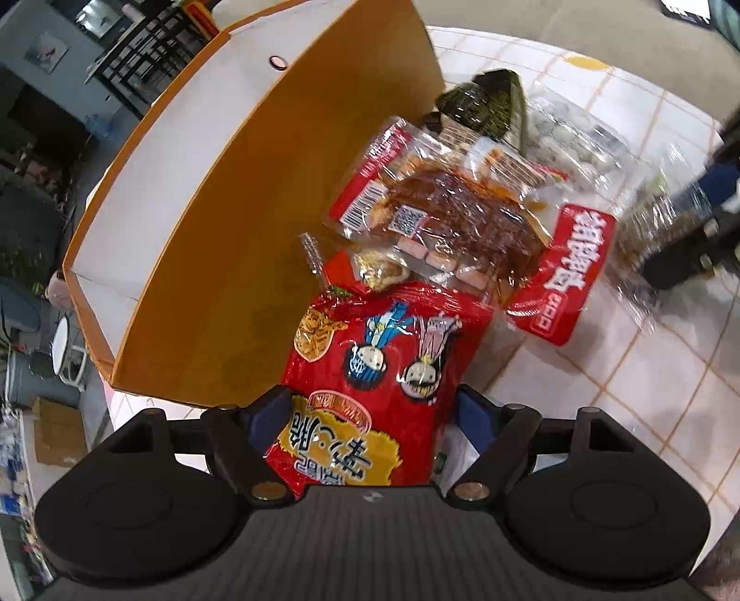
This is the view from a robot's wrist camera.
Q: distance camera the point at (398, 86)
Roughly is fine. Answer in a sentence.
A: Along the camera's viewing axis, the point at (398, 86) is 20 centimeters out.
Q: Does the point at (539, 370) sit beyond the 20 centimeters mark from the camera? (Y/N)
A: N
Q: Does the point at (638, 402) lie beyond 30 centimeters of the camera? (Y/N)
A: N
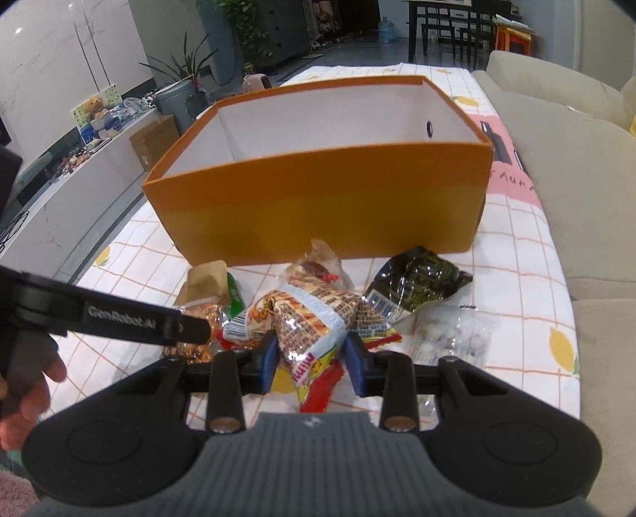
Q: distance camera the point at (105, 417)
Roughly is fine. Answer in a sentence.
A: Along the camera's viewing axis, the point at (105, 417) is 5 centimeters out.
Q: Does the point at (253, 63) sit beyond the 100 centimeters mark from the camera? (Y/N)
A: Y
Q: Does the point at (92, 173) lie beyond 80 centimeters of the camera? (Y/N)
A: Y
